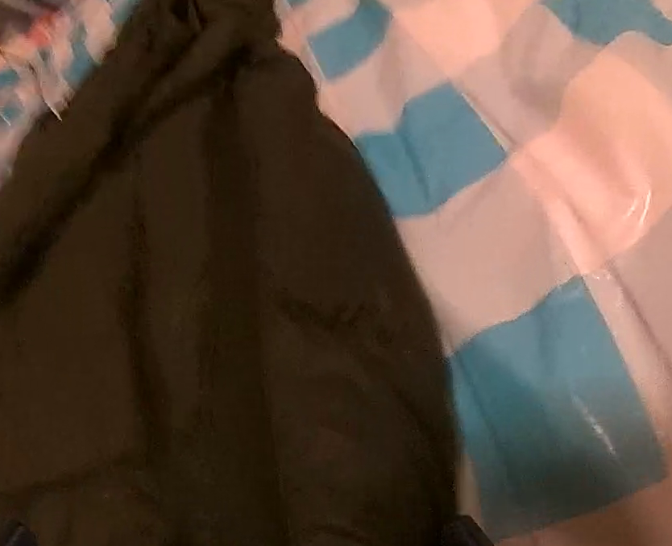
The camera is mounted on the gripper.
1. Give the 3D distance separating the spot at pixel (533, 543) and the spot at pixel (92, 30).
Approximately 797 millimetres.
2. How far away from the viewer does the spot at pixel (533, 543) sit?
Approximately 105 millimetres.
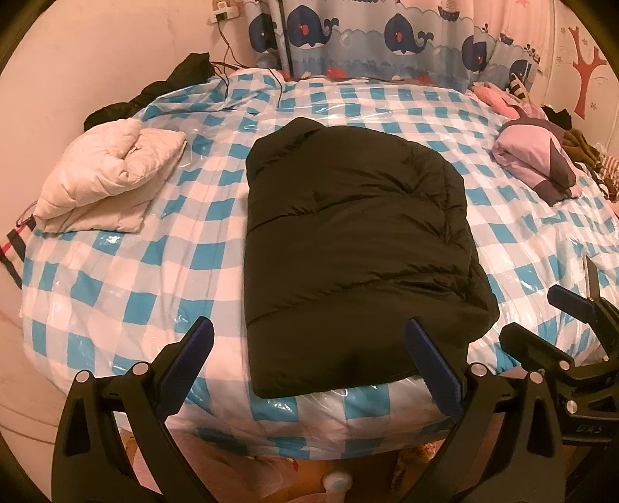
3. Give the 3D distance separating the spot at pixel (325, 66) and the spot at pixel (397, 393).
Approximately 1231 millimetres.
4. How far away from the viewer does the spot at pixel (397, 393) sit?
Approximately 236 millimetres.
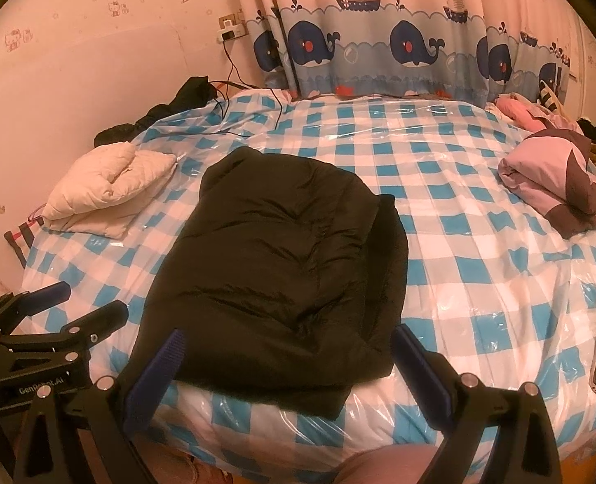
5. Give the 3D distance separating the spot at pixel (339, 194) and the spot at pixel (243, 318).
Approximately 172 millimetres.
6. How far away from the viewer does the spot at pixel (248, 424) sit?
Approximately 242 millimetres.
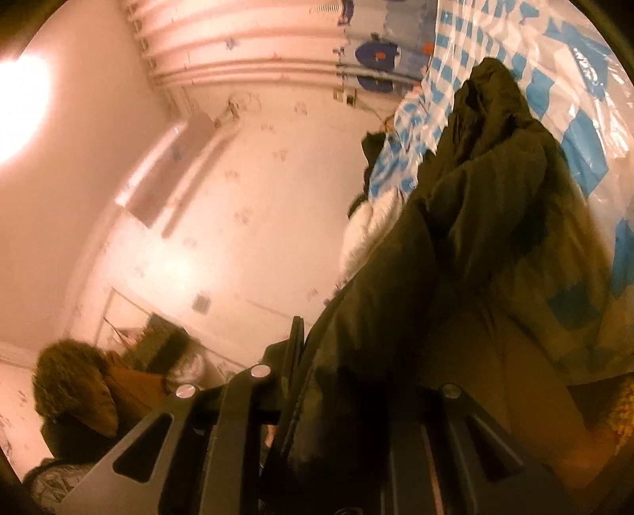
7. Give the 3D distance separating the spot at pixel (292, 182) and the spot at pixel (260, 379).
Approximately 1456 millimetres.
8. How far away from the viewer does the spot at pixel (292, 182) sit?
Approximately 1420 millimetres.
